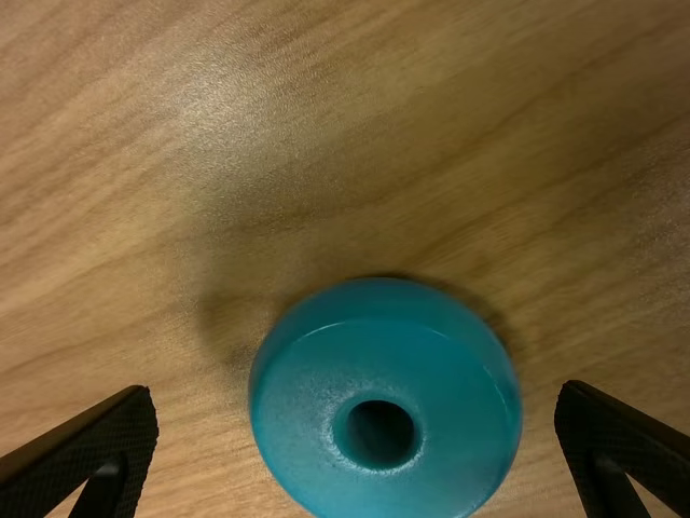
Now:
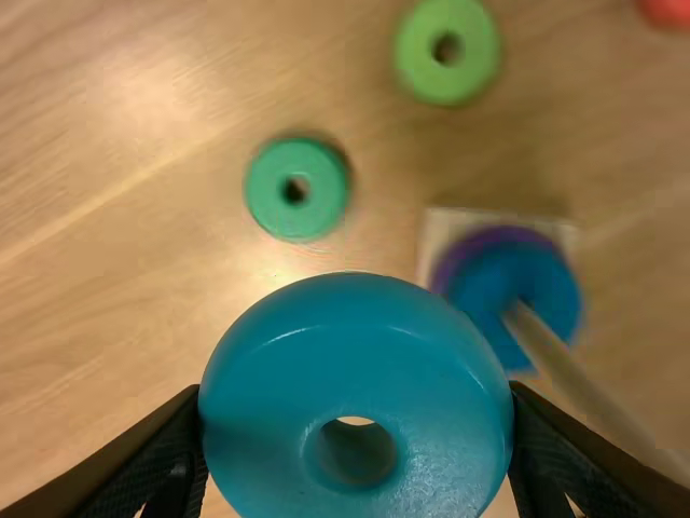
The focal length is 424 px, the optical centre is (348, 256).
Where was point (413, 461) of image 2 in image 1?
moved
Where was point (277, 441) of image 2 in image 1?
moved
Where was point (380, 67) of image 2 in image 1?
out of view
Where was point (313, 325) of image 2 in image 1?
moved
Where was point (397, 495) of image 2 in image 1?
moved
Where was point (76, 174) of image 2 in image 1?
out of view
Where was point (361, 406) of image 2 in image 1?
moved
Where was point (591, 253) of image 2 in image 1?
out of view
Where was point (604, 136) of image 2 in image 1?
out of view
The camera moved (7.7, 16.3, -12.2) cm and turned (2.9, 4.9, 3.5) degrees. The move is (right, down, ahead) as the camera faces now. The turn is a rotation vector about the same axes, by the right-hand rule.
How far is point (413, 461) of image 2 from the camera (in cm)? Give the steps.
Same point in image 1: it moved, so can't triangulate
Estimated depth ≈ 7.3 cm
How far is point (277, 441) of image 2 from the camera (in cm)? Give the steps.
Same point in image 1: it moved, so can't triangulate
Estimated depth ≈ 7.2 cm
